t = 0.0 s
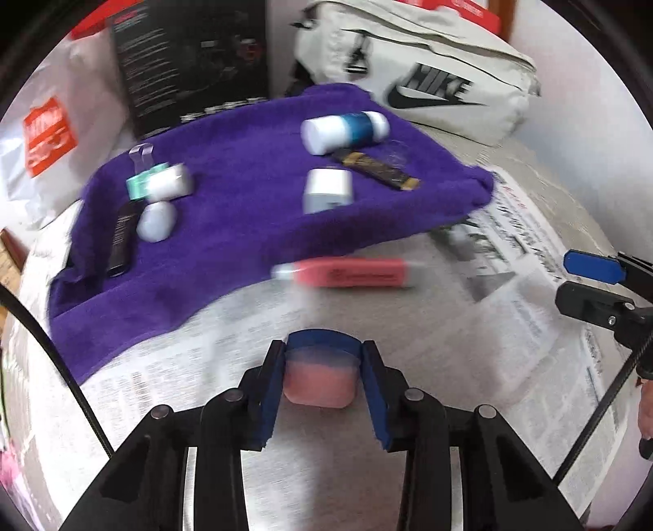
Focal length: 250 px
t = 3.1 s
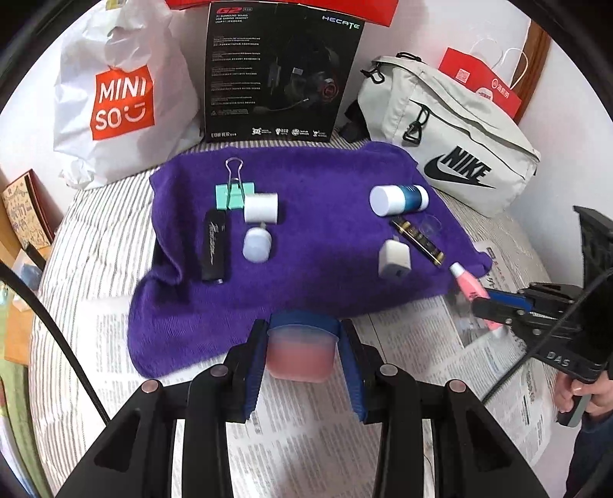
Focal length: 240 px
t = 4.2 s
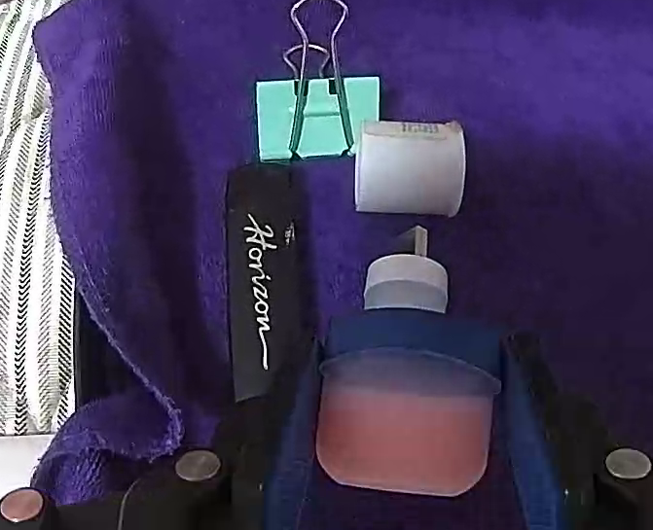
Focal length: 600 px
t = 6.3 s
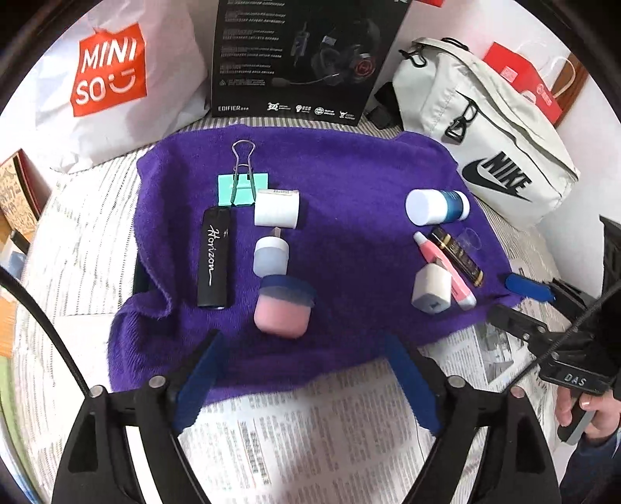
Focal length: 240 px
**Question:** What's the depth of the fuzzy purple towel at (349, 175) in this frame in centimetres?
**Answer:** approx. 23 centimeters

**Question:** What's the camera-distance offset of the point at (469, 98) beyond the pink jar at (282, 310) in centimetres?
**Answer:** approx. 5 centimeters

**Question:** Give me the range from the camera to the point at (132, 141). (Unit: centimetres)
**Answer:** approx. 18 centimeters

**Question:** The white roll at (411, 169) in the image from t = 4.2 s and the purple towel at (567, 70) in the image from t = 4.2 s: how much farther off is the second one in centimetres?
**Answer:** approx. 6 centimeters

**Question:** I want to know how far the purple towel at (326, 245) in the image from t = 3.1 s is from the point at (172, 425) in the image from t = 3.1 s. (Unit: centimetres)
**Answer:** approx. 20 centimeters

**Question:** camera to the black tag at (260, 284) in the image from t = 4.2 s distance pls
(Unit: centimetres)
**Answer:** approx. 17 centimeters

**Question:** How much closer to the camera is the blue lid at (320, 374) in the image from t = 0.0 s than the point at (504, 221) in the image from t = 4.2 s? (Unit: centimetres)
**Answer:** 9 centimeters

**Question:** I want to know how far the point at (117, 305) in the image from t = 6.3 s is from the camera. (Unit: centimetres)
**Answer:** approx. 14 centimeters

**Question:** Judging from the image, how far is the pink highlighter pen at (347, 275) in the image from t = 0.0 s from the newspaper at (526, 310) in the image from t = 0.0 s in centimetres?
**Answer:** approx. 14 centimeters

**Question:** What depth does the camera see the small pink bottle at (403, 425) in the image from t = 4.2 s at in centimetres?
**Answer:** approx. 11 centimeters

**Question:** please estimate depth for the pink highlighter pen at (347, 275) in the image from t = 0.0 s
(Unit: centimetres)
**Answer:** approx. 14 centimeters

